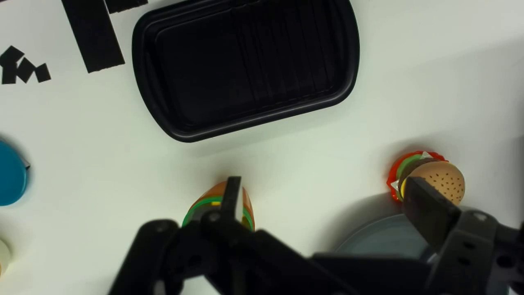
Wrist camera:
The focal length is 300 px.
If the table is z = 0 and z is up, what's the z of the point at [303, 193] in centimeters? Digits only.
0.0

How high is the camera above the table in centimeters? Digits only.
37.9

